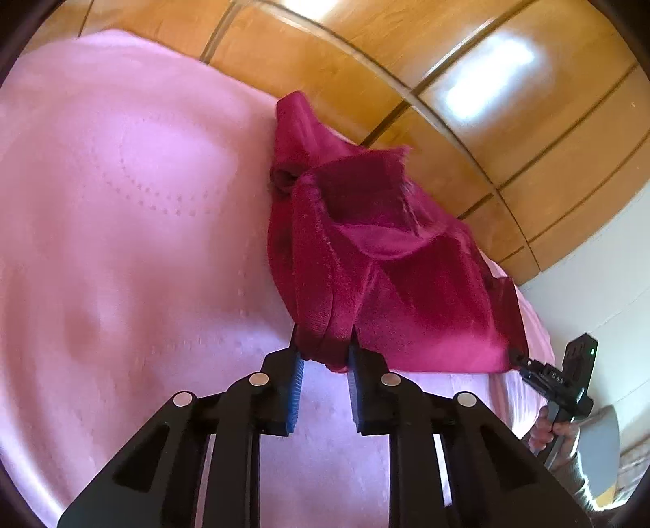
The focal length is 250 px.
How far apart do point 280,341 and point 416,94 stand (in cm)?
50.1

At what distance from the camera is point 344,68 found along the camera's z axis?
343 mm

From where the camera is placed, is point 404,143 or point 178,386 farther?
point 404,143

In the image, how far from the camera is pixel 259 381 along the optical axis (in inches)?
3.00

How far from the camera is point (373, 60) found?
0.33m

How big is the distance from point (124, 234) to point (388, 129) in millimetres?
500

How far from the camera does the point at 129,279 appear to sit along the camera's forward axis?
0.298 ft

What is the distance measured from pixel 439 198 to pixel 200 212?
613 millimetres

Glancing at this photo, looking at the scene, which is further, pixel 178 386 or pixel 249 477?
pixel 178 386

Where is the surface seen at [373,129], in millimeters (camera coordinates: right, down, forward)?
(98, -287, 448)

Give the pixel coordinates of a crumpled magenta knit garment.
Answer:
[366, 260]

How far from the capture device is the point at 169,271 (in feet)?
0.35

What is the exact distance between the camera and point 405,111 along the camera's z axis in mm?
413

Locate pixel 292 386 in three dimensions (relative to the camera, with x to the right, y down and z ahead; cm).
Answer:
(-1.1, 3.9, 7.8)

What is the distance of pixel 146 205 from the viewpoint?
0.370ft

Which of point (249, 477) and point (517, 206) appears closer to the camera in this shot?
point (249, 477)

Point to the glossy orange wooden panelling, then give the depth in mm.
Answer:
[508, 134], 423 mm

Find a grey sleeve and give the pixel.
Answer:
(574,479)

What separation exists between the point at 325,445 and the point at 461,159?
2.030ft

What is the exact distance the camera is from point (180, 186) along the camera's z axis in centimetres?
13.5
